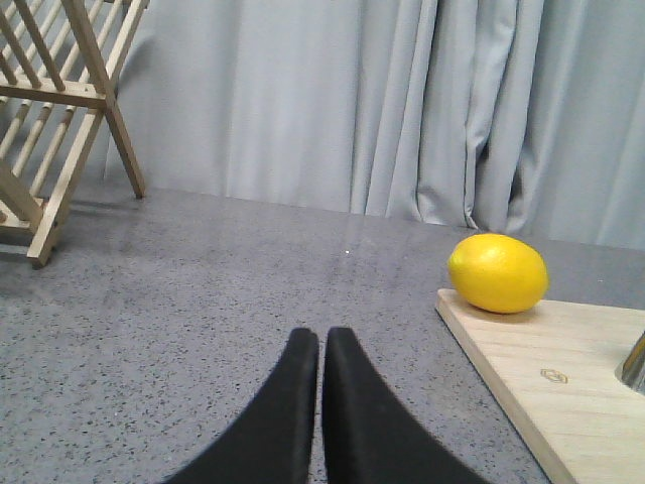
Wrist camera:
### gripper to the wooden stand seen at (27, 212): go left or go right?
left

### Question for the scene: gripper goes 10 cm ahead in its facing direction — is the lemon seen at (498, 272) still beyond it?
Yes

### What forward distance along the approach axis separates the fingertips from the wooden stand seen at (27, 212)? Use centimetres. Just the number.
30.2

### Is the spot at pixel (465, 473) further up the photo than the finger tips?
No

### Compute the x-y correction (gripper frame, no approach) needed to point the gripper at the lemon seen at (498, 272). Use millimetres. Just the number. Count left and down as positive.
-140, 101

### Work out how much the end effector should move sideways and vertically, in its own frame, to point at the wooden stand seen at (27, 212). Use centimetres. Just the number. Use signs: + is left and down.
24.3, 6.8

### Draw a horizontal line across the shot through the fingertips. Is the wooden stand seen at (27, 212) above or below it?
Above

